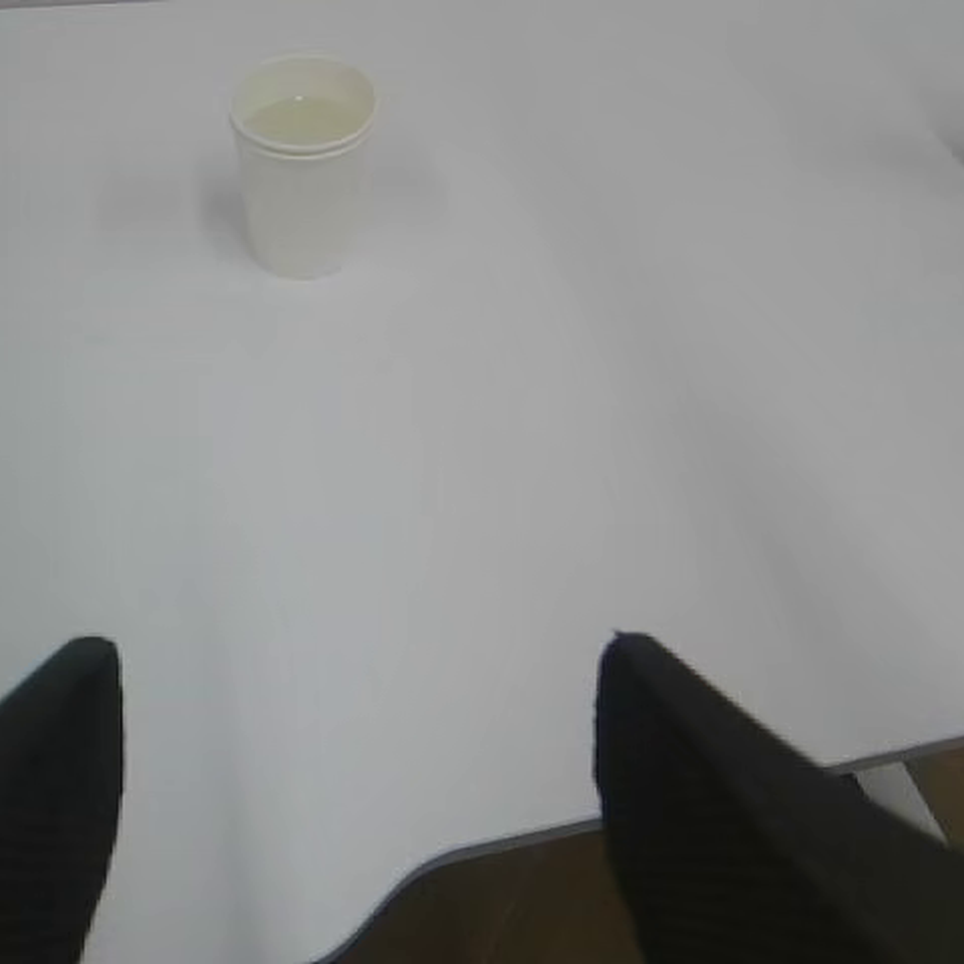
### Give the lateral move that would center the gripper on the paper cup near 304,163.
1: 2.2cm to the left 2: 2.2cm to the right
1

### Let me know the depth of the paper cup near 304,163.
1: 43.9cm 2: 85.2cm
1

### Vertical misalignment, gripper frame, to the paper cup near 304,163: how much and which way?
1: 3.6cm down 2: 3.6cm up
2

